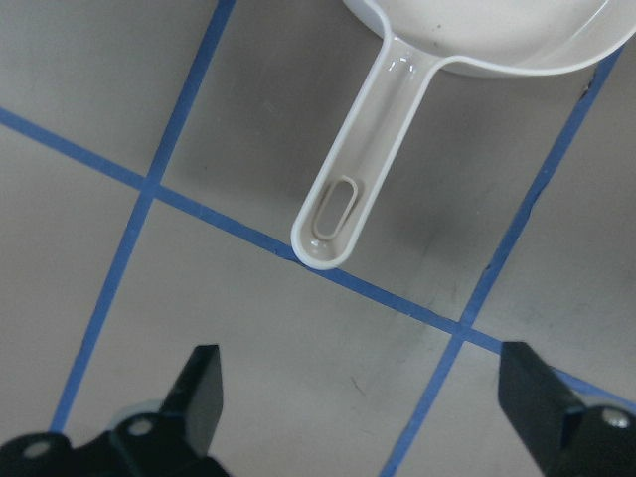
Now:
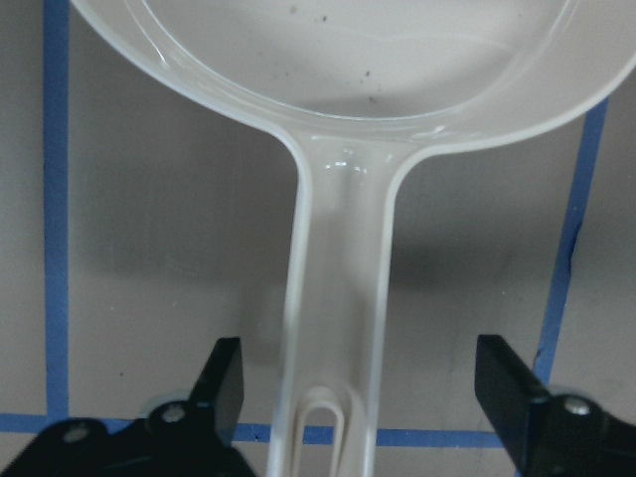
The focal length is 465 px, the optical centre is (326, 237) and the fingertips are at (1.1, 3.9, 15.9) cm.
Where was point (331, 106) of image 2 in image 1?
[408, 38]
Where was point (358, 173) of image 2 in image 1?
[410, 71]
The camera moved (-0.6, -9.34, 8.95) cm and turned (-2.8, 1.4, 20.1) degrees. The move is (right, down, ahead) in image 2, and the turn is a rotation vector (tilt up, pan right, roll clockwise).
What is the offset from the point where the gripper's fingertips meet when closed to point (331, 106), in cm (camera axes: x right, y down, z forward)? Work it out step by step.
In image 1: (408, 38)
Lens distortion: small
With the camera's turn undone = (408, 38) rotated by (2.8, -1.4, -20.1) degrees = (320, -3)
Disparity in y = -3 − 106 = -109 px
Pixels from centre = -3 − 237 = -240 px
Depth = (focal length × move down − pixels from centre × move ahead) ÷ disparity = (465 × (-9.34) − (-240) × 8.95) ÷ (-109) = (-4343.1 − (-2148)) ÷ (-109) = -2195.1 ÷ (-109) = 20.1 cm
Right of the camera = (x − centre x) × depth ÷ focal length = (331 − 326) × 20.1 ÷ 465 = 0.2 cm
Down from the camera = (y − centre y) × depth ÷ focal length = (106 − 237) × 20.1 ÷ 465 = -5.7 cm
From the fingertips = (right, down, depth) − fingertips = (0.2, -5.7, 20.1) − (1.1, 3.9, 15.9) = (-0.9, -9.6, 4.2) cm
Between the fingers? no
